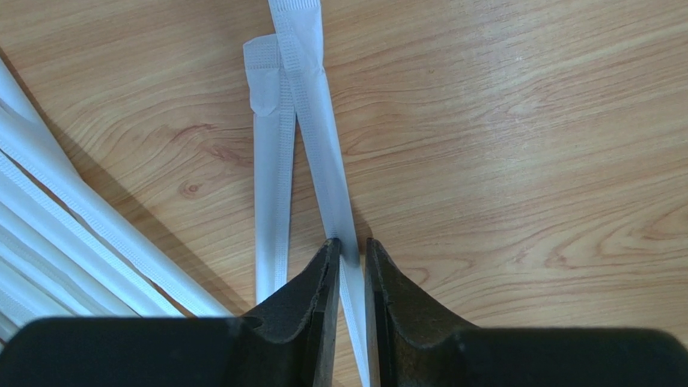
Pixel [71, 310] is at a depth of fifteen centimetres.
The wrapped straw @ [312, 95] sits twelve centimetres from the camera.
Pixel [636, 188] lies at roughly fourteen centimetres from the camera.
As for pixel [296, 264] and pixel [325, 44], the farther away is pixel [296, 264].
From the lens, pixel [603, 260] is about sixteen centimetres away.
